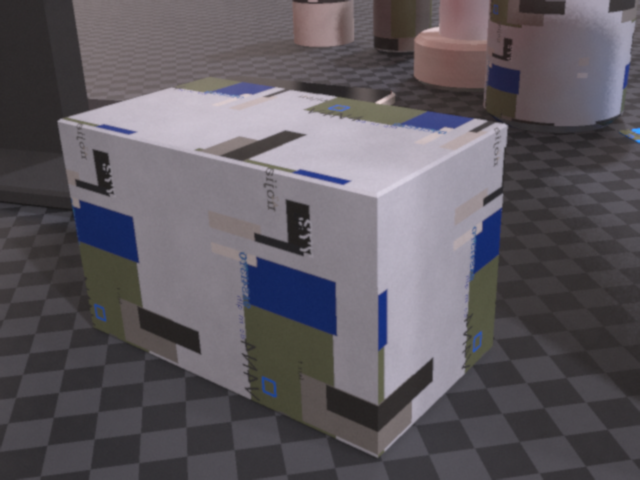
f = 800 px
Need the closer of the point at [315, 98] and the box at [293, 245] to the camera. the box at [293, 245]
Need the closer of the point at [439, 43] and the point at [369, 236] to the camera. the point at [369, 236]
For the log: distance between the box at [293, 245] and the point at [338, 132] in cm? 4 centimeters
